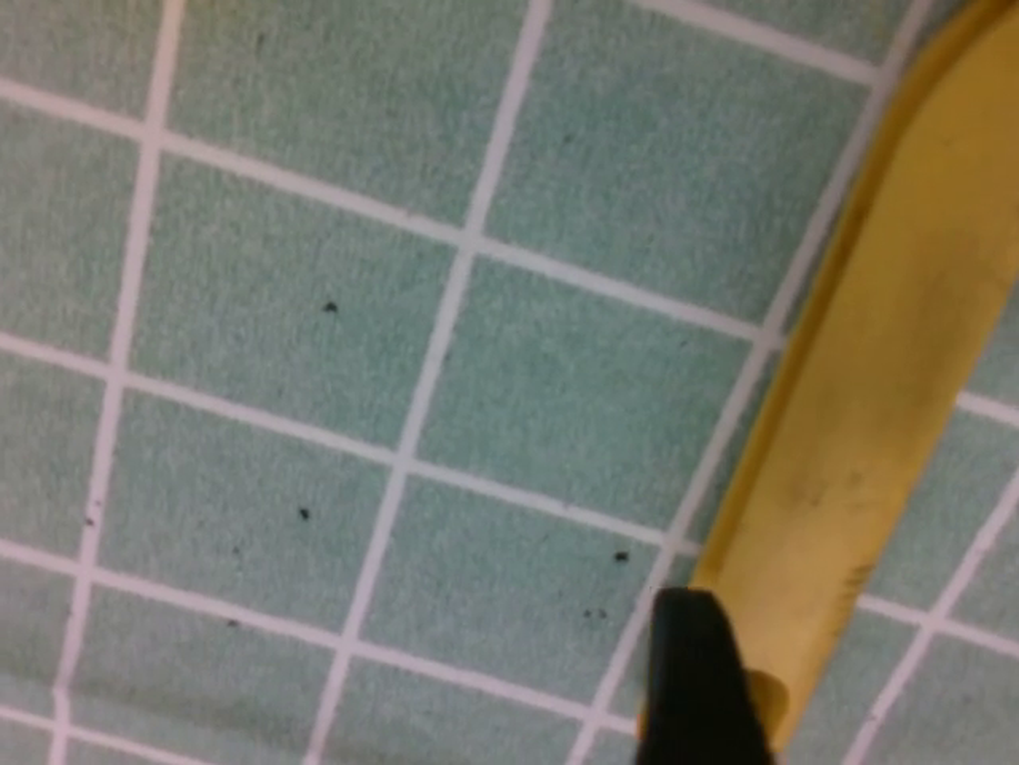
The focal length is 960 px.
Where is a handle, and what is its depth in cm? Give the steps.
Pixel: (868, 415)
Endpoints: (798, 330), (954, 402)
Span in pixels = √((954 - 798)² + (402 - 330)²) = 172 px
True span ≈ 2.5 cm
Distance from the camera = focal length · true span / span in pixels = 960 · 2.5 / 172 = 14.0 cm
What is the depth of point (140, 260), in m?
0.15
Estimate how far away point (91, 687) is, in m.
0.18
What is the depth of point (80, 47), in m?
0.14
